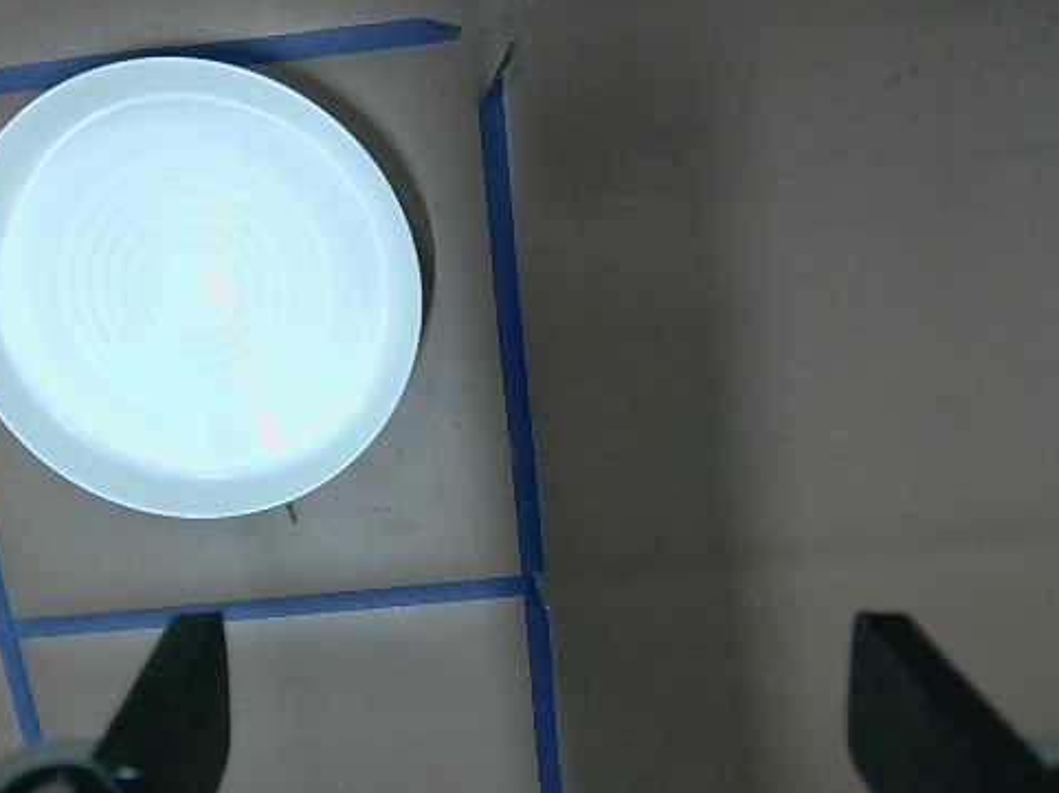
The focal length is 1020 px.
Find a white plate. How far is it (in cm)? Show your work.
Position in the image: (185, 258)
Endpoints: (185, 60), (185, 515)
Span in pixels = 515 − 60 = 455 px
Real span ≈ 18.3 cm
Depth = focal length × real span ÷ span in pixels = 1020 × 18.3 ÷ 455 = 41.0 cm
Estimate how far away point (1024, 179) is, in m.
0.39
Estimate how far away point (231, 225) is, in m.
0.40
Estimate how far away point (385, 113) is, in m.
0.39
